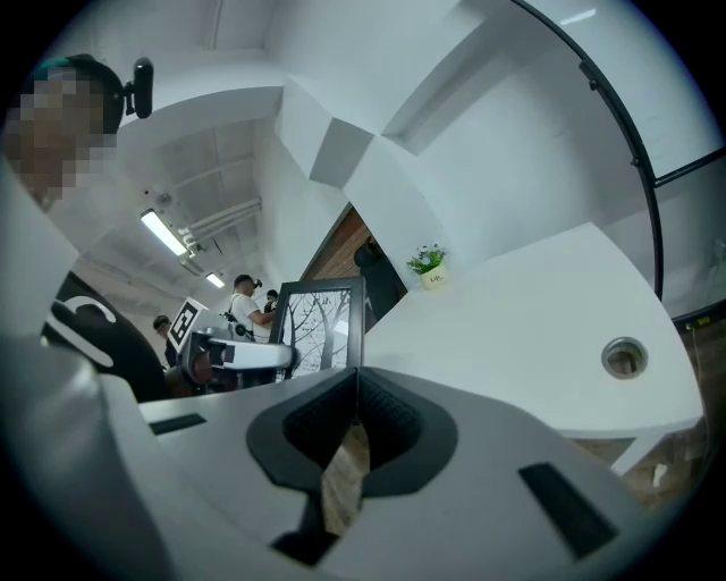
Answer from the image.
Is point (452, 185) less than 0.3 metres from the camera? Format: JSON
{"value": false}
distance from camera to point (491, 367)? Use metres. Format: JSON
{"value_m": 0.226}
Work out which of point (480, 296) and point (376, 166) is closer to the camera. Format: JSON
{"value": "point (480, 296)"}
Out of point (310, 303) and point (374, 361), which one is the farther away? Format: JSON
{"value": "point (374, 361)"}
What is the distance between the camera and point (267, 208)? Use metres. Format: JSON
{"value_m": 2.349}
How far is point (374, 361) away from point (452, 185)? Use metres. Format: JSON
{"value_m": 0.829}
